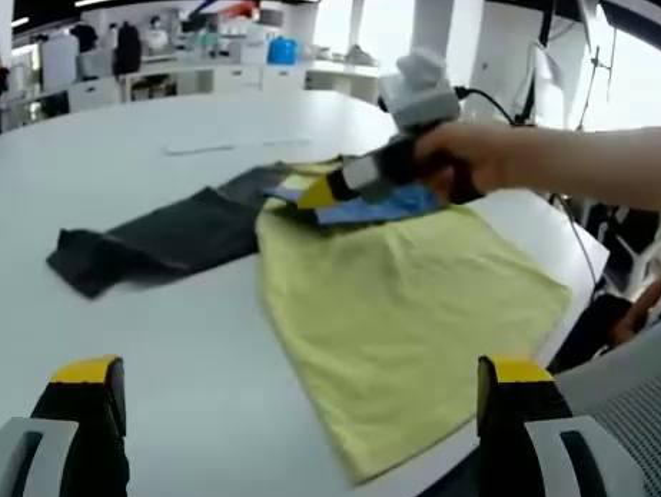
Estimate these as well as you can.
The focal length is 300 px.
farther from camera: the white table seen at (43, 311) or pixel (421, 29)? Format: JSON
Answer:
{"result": "pixel (421, 29)"}
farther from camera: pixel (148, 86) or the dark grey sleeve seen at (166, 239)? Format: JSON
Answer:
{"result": "pixel (148, 86)"}
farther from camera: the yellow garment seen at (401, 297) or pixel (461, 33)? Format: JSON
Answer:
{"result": "pixel (461, 33)"}
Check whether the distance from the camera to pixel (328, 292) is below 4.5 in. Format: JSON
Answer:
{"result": false}
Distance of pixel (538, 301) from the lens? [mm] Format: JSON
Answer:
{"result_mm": 307}
